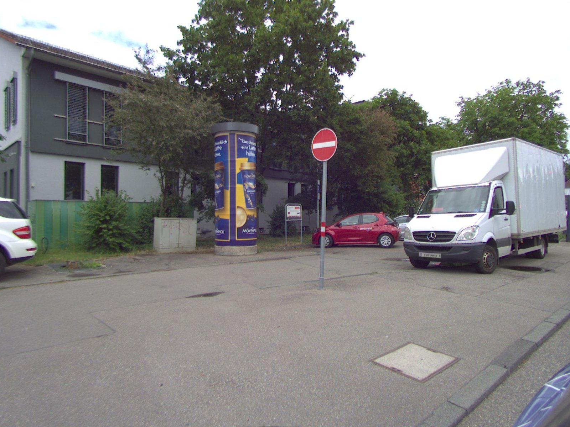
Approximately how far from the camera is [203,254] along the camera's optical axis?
11150 millimetres

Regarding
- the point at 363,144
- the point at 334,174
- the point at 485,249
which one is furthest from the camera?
the point at 334,174

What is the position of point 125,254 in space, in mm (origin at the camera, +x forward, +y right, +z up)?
(10748, -4927, -1228)

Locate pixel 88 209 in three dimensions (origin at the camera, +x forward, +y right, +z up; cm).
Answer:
(1132, -641, 13)

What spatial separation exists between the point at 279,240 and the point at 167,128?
7.86 m

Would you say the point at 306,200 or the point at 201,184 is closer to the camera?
the point at 201,184

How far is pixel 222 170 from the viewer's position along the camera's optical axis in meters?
11.4

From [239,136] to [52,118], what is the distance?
8.80 metres

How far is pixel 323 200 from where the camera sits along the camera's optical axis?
21.8 m

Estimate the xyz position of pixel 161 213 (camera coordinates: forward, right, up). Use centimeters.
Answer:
(1370, -483, 1)

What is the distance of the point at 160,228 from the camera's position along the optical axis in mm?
12085

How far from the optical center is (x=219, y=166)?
37.7ft

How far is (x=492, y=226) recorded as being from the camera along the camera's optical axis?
8708 millimetres

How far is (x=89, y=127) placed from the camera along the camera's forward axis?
1536 centimetres

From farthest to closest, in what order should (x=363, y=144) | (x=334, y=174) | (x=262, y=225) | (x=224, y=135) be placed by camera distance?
(x=262, y=225) > (x=334, y=174) > (x=363, y=144) > (x=224, y=135)

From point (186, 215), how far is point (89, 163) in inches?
201

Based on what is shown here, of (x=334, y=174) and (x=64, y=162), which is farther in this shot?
(x=334, y=174)

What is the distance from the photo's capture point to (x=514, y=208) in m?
8.77

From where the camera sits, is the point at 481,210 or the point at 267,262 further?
the point at 267,262

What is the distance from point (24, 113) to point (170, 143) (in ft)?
24.4

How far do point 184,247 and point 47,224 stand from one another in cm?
472

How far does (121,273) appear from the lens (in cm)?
833

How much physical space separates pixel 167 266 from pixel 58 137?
9.15 metres
